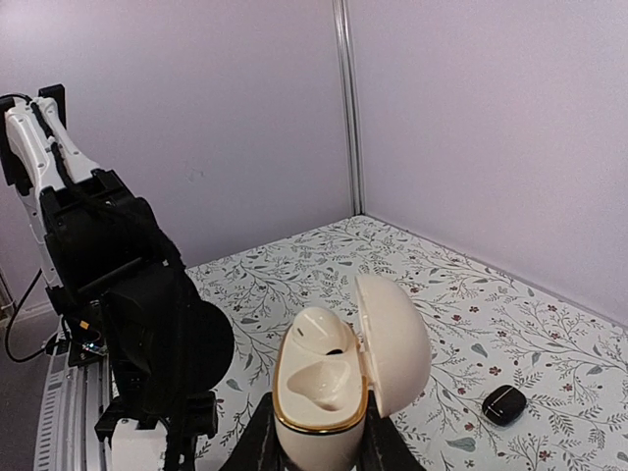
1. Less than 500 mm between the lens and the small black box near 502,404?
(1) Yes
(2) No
(1) Yes
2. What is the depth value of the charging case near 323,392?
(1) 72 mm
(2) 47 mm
(1) 72 mm
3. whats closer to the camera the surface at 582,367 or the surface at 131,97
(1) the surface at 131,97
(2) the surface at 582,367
(2) the surface at 582,367
